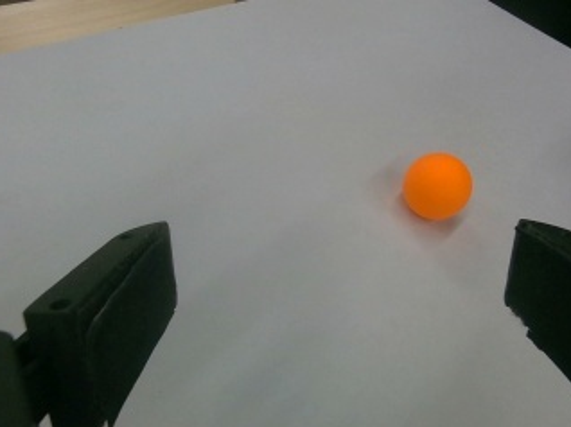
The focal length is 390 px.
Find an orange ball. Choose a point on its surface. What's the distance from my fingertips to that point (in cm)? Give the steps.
Where the fingertips would meet: at (335, 241), depth ~ 11.4 cm
Orange ball: at (437, 185), depth ~ 22.0 cm
Forward = object depth - fingertip depth = 22.0 - 11.4 = 10.6 cm
Right of the fingertips ~ 6.7 cm
Down from the fingertips ~ -2.4 cm
Total distance = sqrt(forward**2 + right**2 + down**2) = sqrt(10.6**2 + 6.7**2 + (-2.4)**2) = 12.8 cm
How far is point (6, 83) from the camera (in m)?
0.248
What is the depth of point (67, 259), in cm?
18.9
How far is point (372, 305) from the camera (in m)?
0.204
